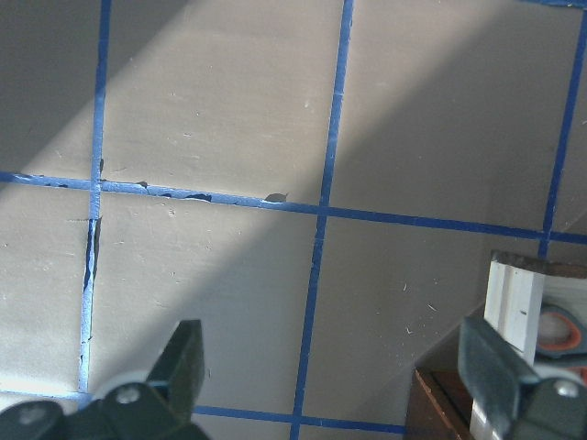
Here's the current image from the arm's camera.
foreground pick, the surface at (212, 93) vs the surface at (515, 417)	The surface at (515, 417).
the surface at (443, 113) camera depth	44.5 centimetres.
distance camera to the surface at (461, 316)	45.5 centimetres.
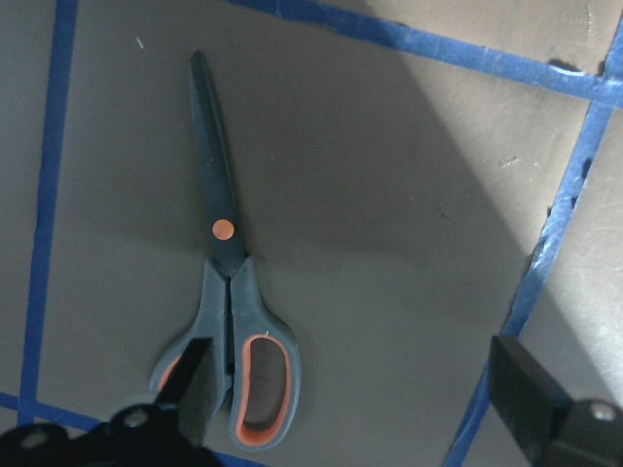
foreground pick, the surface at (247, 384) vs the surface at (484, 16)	The surface at (484, 16).
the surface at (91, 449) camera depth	8.9 centimetres.
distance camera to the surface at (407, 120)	20.4 centimetres.
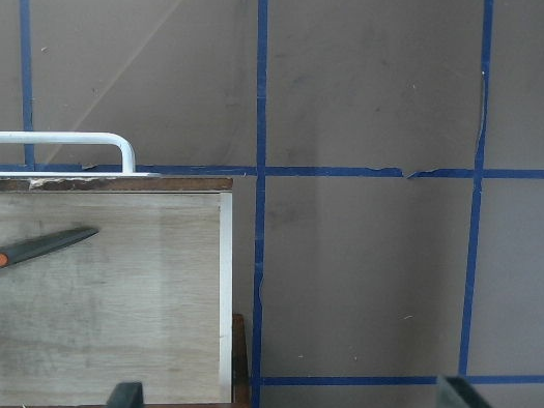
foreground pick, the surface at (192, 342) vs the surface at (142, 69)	The surface at (192, 342).
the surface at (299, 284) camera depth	52.7 centimetres.
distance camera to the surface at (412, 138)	51.9 centimetres.
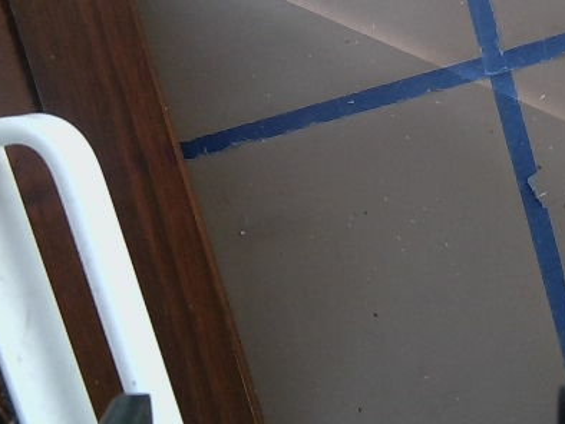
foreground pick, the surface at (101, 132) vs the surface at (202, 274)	The surface at (101, 132).
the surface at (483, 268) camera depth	31.7 centimetres.
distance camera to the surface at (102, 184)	18.1 centimetres.
